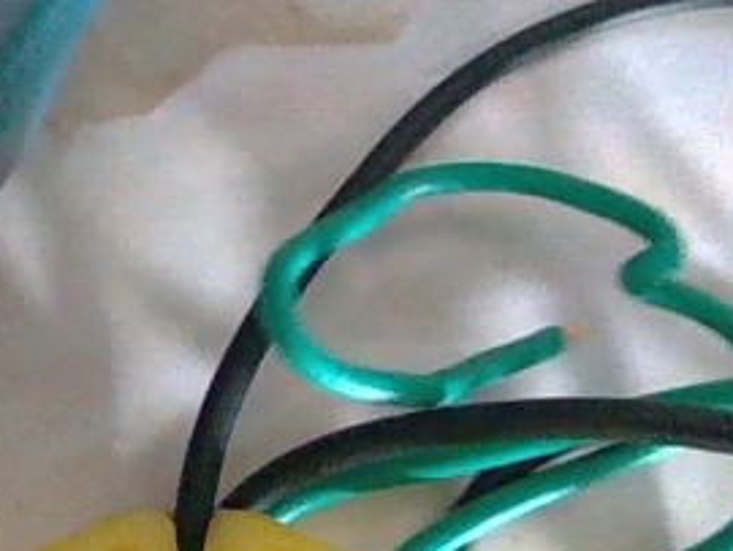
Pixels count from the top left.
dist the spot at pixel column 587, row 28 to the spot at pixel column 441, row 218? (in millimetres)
Roughly 25 millimetres in a straight line.
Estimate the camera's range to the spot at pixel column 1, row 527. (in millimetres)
About 97 millimetres.
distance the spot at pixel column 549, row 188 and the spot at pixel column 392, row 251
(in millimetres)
Best guess: 17 millimetres.
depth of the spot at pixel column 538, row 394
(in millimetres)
Its depth is about 108 millimetres.
